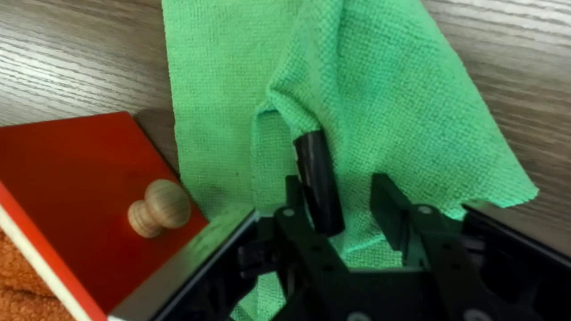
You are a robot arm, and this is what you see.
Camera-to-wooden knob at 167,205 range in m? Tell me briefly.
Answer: That's 0.141 m.
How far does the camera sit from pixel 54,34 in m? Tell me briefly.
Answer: The camera is 0.191 m from pixel 54,34.
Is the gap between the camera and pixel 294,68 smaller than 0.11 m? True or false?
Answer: False
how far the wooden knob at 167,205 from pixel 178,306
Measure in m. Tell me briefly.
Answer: Estimated: 0.068 m.
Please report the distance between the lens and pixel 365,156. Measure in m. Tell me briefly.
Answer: Somewhere near 0.161 m.
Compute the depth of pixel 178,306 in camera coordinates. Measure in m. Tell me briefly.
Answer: The camera is 0.080 m from pixel 178,306.
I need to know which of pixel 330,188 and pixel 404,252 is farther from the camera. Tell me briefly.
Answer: I think pixel 330,188.
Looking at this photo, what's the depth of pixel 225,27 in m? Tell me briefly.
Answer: Around 0.167 m.
